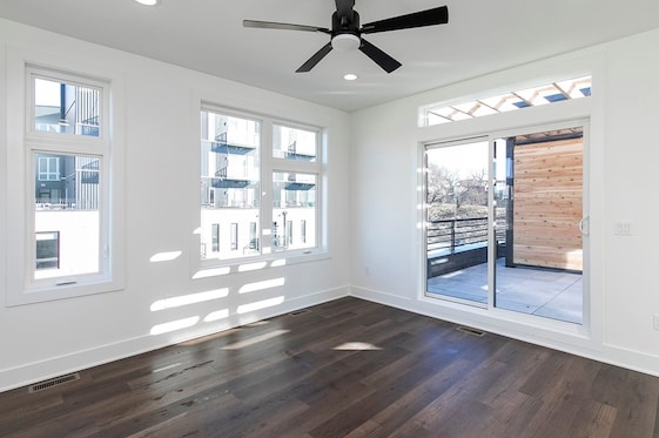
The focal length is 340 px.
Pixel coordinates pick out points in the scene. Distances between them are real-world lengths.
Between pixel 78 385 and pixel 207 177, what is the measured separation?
219 centimetres

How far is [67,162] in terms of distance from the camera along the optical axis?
10.4 ft

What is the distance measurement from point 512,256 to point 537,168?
39.7 inches

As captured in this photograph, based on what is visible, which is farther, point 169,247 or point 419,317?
point 419,317

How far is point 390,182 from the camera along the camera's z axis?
15.7 feet

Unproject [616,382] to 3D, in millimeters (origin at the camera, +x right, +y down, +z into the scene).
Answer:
(2299, 1306, 2671)

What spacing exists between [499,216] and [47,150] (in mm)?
4445

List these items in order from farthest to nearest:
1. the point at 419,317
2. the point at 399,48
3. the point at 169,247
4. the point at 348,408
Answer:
the point at 419,317
the point at 169,247
the point at 399,48
the point at 348,408

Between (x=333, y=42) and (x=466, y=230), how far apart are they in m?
2.94

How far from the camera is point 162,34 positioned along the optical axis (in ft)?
9.66

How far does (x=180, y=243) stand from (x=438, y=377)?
9.19 feet

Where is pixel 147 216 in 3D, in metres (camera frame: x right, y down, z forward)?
(-1.77, -0.03, 3.46)

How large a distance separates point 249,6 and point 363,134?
2.84 m

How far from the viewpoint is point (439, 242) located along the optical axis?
4.54 m

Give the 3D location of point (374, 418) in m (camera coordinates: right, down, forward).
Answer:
(0.30, 1.33, 2.33)

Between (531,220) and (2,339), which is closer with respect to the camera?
(2,339)

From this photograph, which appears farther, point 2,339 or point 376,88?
point 376,88

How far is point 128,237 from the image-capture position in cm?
337

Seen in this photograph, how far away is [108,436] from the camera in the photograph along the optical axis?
7.34 ft

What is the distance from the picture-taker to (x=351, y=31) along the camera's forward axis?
7.19 ft

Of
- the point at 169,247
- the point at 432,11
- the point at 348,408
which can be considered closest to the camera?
the point at 432,11

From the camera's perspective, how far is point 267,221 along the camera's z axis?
4.50 meters

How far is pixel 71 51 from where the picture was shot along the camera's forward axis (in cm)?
303
